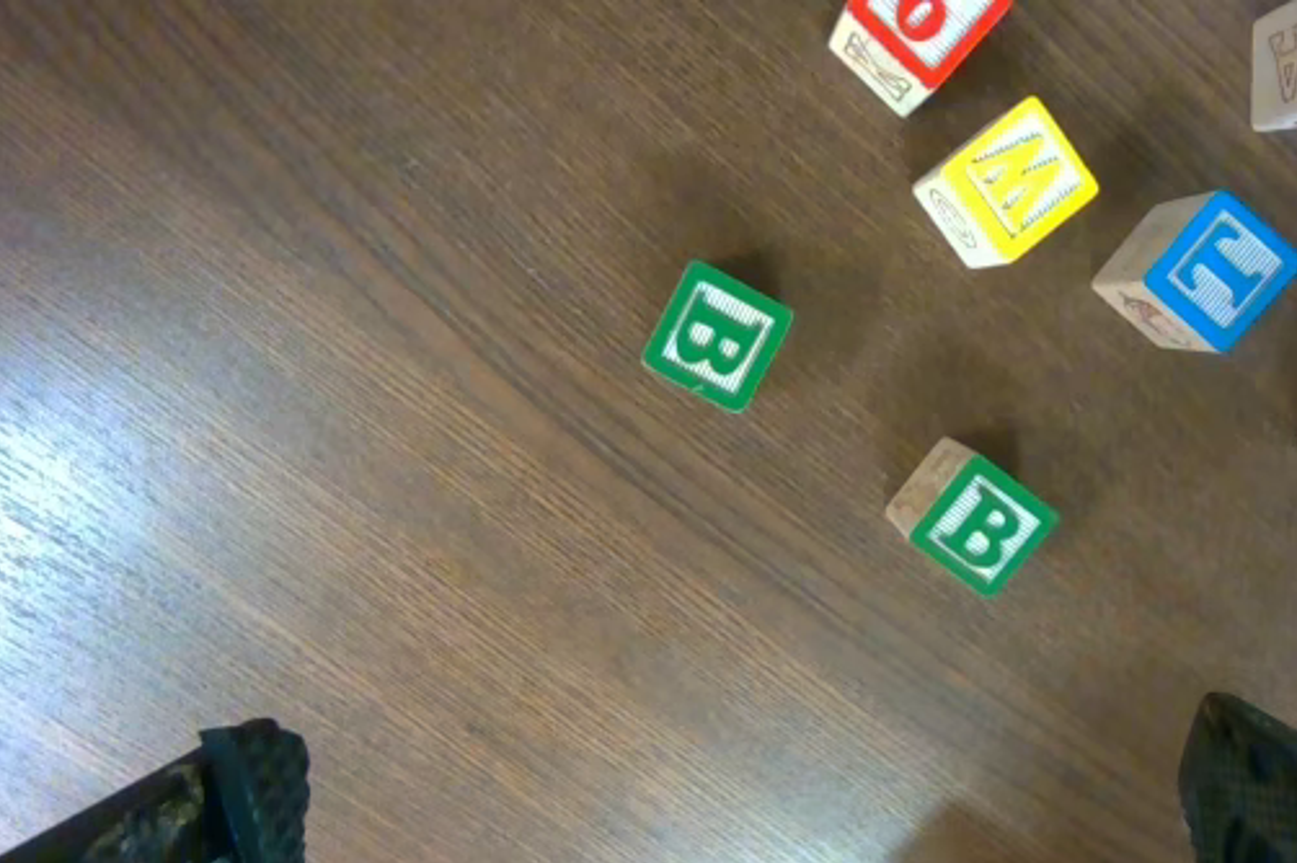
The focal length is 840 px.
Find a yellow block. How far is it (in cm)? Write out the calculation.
Location: (1006, 179)
Opposite edges: (971, 141), (1042, 236)
Size in pixels = √((1042 - 971)² + (236 - 141)²) = 119 px
Actual size ≈ 3.0 cm
Distance from the camera = focal length × actual size / size in pixels = 840 × 3.0 / 119 = 21.2 cm
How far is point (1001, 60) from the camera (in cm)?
23.4
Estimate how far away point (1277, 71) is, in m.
0.224
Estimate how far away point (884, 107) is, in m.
0.236
